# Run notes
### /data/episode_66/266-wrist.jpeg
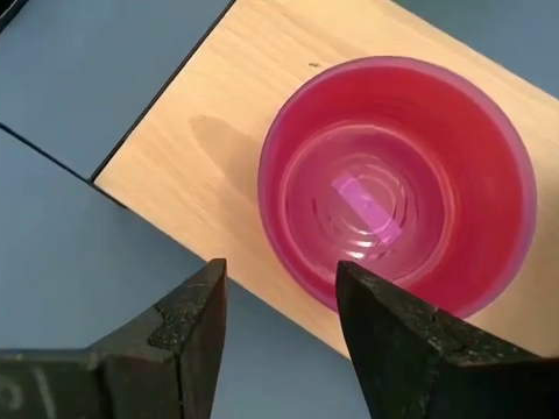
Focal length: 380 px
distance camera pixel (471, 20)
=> 31.0 centimetres
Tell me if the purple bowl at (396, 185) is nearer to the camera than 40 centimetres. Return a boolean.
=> true
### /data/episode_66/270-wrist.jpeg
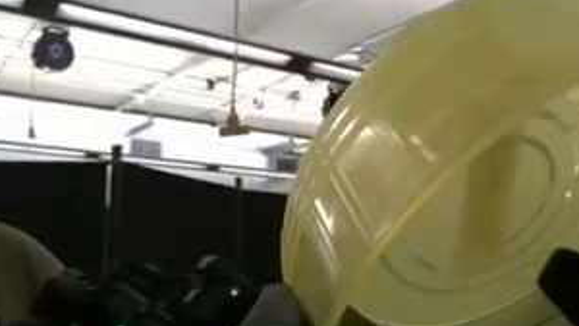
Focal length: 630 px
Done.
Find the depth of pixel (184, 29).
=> 386.6 centimetres
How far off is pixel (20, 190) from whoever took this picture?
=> 134.1 centimetres
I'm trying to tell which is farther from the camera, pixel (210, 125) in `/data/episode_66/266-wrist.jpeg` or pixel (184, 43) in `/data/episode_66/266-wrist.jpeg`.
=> pixel (184, 43) in `/data/episode_66/266-wrist.jpeg`
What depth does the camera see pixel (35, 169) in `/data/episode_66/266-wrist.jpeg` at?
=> 24.5 centimetres
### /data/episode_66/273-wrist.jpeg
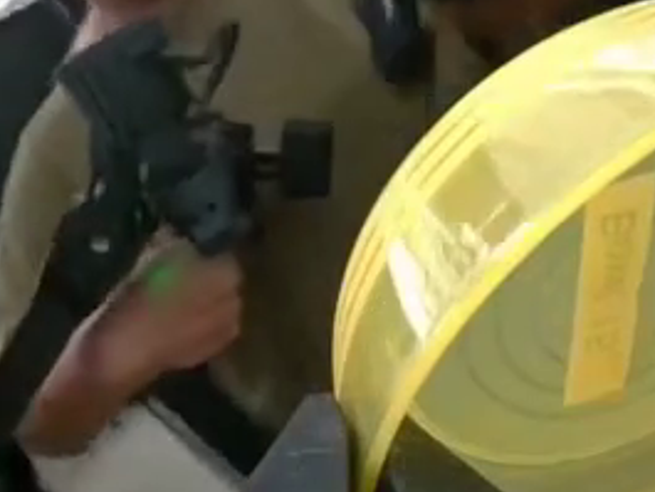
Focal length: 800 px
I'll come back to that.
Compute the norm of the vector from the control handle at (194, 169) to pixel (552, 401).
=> 39.2 centimetres
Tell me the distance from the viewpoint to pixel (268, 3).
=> 69.2 centimetres
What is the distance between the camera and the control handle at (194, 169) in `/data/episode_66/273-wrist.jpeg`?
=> 51.0 centimetres
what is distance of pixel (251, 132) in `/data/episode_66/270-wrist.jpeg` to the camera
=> 469.8 centimetres
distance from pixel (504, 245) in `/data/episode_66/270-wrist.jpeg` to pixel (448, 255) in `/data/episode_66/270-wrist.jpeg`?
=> 1.5 centimetres
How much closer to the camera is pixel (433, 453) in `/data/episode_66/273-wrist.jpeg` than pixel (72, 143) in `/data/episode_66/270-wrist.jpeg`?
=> 432.6 centimetres
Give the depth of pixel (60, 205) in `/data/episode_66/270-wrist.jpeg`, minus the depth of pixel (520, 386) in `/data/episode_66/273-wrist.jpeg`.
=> 124.2 centimetres
